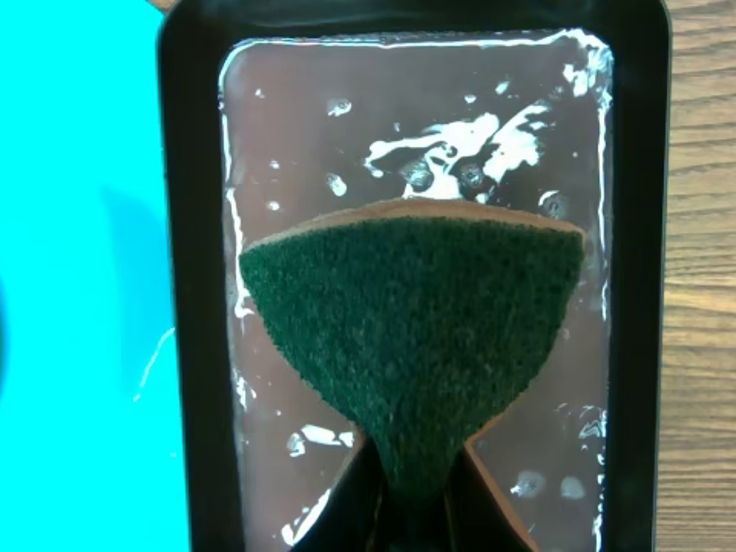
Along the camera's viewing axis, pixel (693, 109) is 20.1 centimeters out.
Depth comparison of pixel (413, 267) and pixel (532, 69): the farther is pixel (532, 69).
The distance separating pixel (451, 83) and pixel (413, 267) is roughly 16.6 centimeters.
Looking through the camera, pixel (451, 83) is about 21.3 centimeters away.
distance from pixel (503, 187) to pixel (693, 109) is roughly 8.8 centimeters
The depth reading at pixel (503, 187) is 21.4 centimeters.
